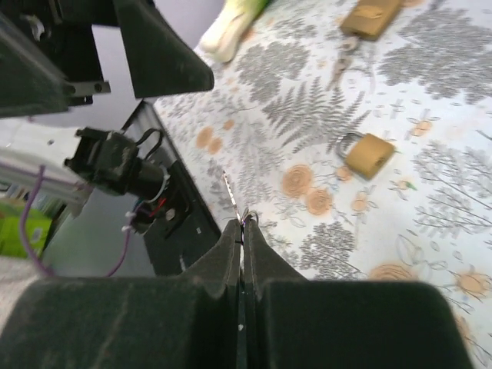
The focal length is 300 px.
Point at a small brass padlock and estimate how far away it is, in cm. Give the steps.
Pixel: (368, 154)
Edges: (348, 167), (374, 135)
Size in pixels = √((374 − 348)² + (167 − 135)²) = 41 px
Real size ≈ 3.8 cm
Distance = focal length × real size ÷ size in pixels = 300 × 3.8 ÷ 41 = 27.8 cm
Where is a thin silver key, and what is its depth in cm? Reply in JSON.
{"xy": [229, 191], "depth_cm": 38.4}
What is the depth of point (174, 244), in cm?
44.9
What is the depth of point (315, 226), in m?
0.303
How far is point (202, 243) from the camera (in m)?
0.410
